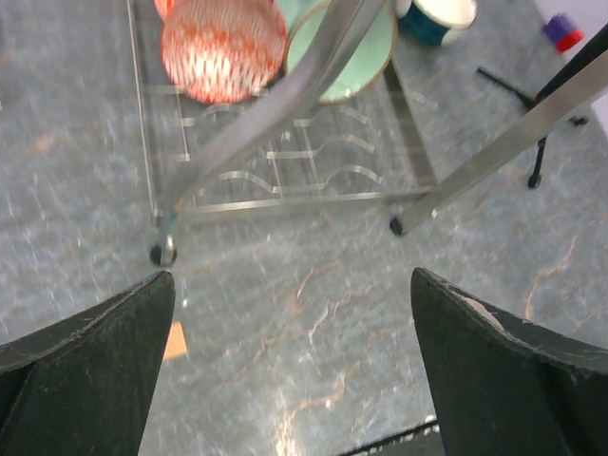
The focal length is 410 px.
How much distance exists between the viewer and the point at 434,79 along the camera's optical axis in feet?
1.967

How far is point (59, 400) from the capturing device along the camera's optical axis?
75 mm

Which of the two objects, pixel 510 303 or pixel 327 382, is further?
pixel 510 303

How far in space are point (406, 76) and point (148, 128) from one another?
0.363 meters

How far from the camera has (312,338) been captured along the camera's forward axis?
0.396 m

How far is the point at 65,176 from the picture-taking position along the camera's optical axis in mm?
373

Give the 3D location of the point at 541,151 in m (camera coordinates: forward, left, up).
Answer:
(0.590, -0.338, 0.109)

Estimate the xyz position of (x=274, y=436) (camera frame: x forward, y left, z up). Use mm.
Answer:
(353, 26, -181)

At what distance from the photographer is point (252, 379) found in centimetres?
36.4

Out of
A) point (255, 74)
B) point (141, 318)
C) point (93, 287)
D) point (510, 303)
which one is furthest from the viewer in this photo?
point (510, 303)

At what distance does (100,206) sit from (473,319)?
1.185ft

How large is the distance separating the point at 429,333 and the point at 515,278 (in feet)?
1.463

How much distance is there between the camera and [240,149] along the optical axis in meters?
0.214

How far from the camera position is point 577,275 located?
21.71 inches

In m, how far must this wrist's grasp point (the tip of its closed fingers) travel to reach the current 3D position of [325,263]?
0.283

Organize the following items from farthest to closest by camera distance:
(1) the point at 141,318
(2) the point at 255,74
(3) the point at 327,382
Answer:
(2) the point at 255,74
(3) the point at 327,382
(1) the point at 141,318

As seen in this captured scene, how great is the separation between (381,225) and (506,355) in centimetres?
39.5

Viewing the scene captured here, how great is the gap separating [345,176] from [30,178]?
0.318 metres

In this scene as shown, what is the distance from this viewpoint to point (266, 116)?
0.198m

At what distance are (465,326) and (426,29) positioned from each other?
56.7cm

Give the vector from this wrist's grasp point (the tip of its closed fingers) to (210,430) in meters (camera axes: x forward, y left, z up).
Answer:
(0.189, 0.073, -0.150)

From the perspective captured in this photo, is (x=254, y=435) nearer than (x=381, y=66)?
Yes

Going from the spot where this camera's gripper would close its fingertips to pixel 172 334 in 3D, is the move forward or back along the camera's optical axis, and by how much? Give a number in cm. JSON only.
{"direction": "forward", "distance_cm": 19.1}

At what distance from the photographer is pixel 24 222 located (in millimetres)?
347

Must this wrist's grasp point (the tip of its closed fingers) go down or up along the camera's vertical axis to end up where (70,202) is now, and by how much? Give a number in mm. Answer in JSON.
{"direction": "up", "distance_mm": 42}

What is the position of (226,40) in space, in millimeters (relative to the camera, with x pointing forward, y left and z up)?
(414, 79, 190)
